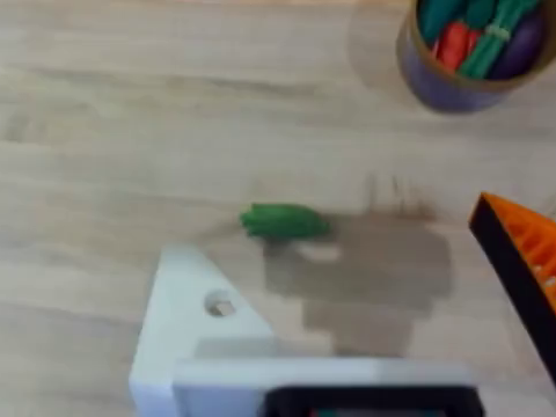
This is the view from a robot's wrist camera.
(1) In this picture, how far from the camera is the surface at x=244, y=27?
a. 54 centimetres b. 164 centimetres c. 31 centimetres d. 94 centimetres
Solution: a
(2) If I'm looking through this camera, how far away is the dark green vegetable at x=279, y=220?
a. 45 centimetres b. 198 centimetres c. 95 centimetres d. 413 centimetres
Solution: a
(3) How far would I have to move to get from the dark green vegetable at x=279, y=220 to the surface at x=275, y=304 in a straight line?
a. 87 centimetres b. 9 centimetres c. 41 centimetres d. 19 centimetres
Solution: b
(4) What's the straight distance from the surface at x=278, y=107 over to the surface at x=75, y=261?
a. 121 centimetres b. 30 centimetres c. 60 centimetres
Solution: b
